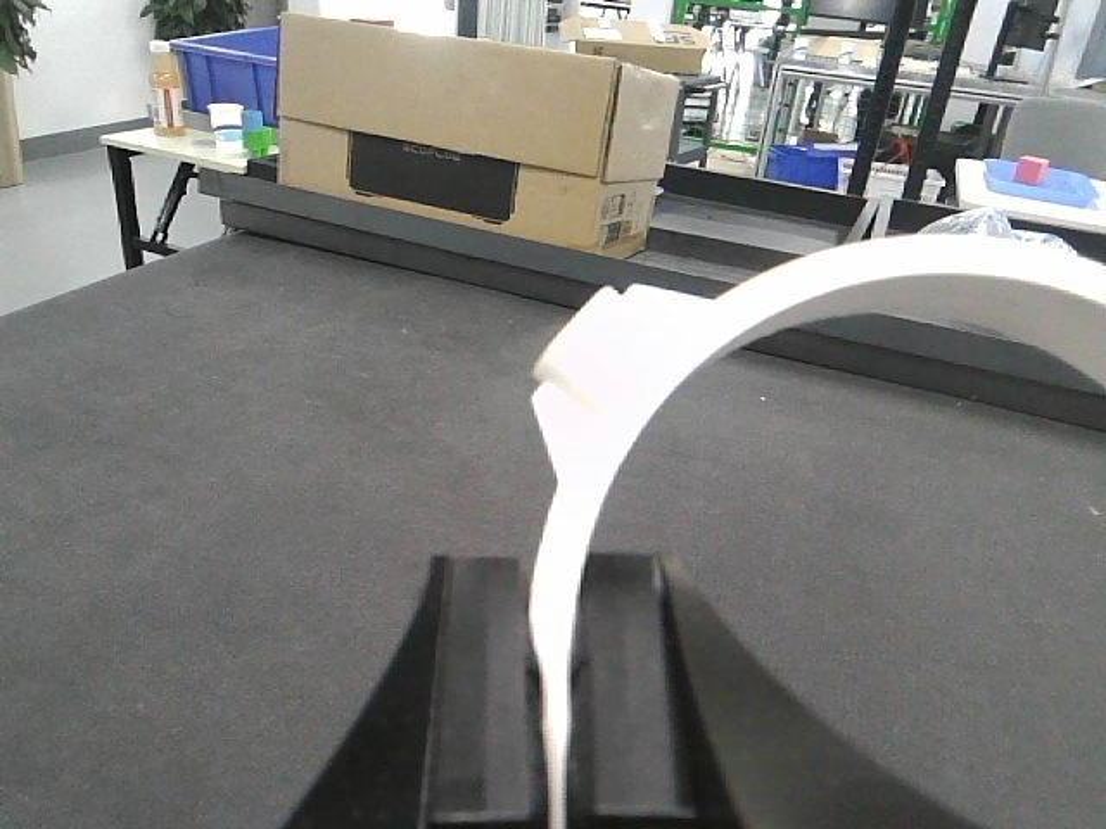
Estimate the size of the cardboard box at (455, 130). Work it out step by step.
Actual span ≈ 51.7 cm
Edges: (278, 101), (664, 165)
Span in pixels = sqrt((664 - 278)^2 + (165 - 101)^2) = 391 px
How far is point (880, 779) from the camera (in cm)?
7.1
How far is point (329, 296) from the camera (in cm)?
104.6
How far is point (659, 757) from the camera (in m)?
0.083
